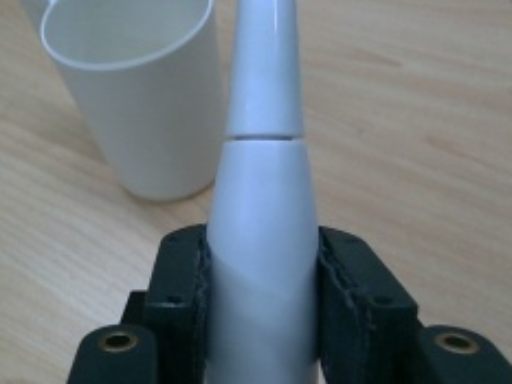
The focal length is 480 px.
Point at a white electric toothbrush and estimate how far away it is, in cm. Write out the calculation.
Position in the image: (260, 202)
Edges: (207, 233), (317, 236)
Span in the image = √((317 - 207)² + (236 - 233)²) = 110 px
Actual span ≈ 2.1 cm
Depth = focal length · actual span / span in the image = 480 · 2.1 / 110 = 9.2 cm
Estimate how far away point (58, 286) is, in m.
0.249
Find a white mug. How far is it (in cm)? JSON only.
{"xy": [132, 75], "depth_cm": 18.8}
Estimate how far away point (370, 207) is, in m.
0.249
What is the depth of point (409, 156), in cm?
26.3
